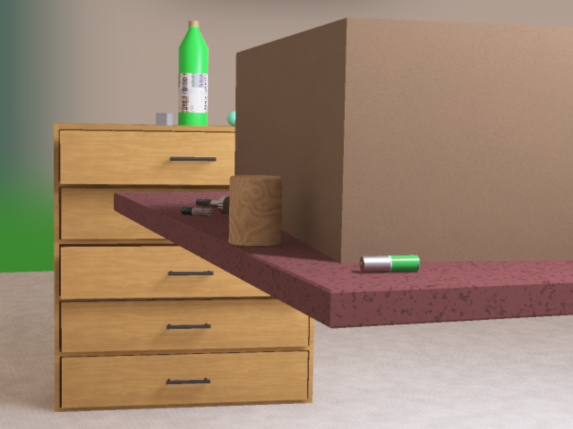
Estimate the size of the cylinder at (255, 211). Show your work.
Physical size ≈ 7.2 cm
Edges: (255, 175), (255, 247)
Apparent size = 247 − 175 = 72 px
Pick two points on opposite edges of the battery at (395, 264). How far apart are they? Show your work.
Physical size ≈ 5.2 cm
Edges: (360, 264), (419, 264)
Apparent size = 419 − 360 = 59 px
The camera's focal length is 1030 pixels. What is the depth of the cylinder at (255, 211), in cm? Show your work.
Distance = focal length × physical size ÷ apparent size = 1030 × 7.2 ÷ 72 = 103.0 cm
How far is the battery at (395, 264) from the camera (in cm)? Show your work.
Distance = focal length × physical size ÷ apparent size = 1030 × 5.2 ÷ 59 = 90.8 cm
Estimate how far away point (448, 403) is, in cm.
314.2
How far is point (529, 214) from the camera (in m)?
0.968
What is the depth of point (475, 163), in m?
0.951
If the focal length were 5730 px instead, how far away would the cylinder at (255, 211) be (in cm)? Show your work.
Distance = focal length × physical size ÷ apparent size = 5730 × 7.2 ÷ 72 = 573.0 cm
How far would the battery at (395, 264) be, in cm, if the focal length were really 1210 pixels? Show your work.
Distance = focal length × physical size ÷ apparent size = 1210 × 5.2 ÷ 59 = 106.6 cm
